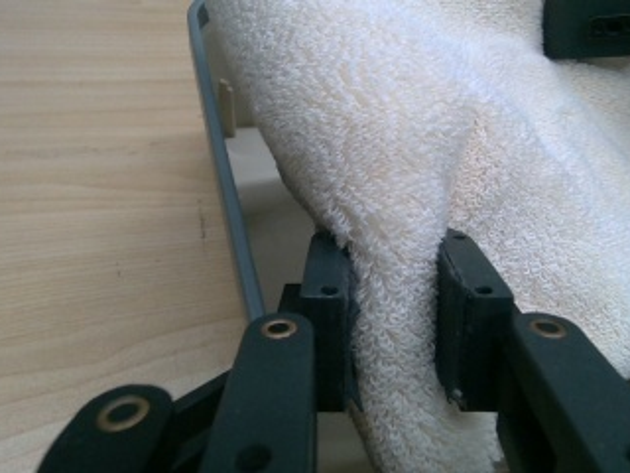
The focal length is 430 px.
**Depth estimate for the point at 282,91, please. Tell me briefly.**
Roughly 0.091 metres.

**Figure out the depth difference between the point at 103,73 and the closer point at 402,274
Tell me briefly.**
Just about 0.233 metres.

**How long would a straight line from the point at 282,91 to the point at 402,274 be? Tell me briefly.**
My estimate is 0.046 metres.

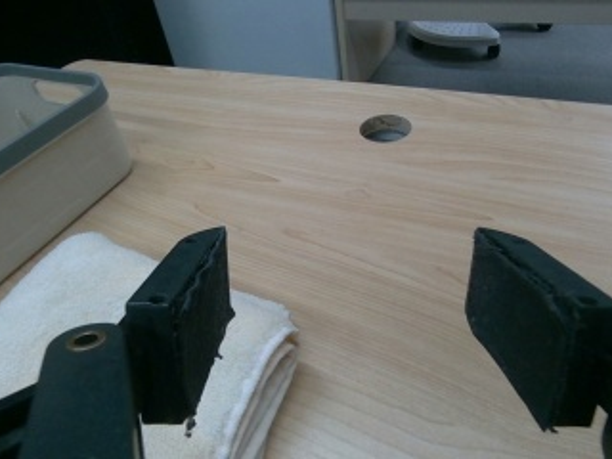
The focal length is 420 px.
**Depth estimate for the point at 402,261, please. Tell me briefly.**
Roughly 0.280 metres.

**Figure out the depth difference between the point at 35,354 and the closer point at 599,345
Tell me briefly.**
Just about 0.151 metres.

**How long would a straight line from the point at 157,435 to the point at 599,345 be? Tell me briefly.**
My estimate is 0.182 metres.

